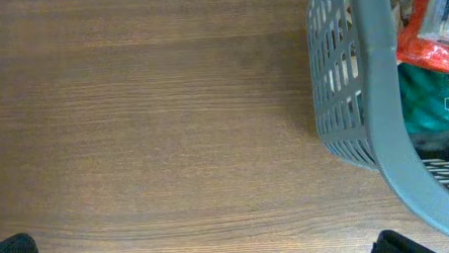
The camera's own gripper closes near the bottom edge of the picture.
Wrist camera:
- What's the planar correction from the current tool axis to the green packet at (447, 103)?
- Right 24.0 centimeters, down 4.6 centimeters
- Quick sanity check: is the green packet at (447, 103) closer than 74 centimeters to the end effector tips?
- Yes
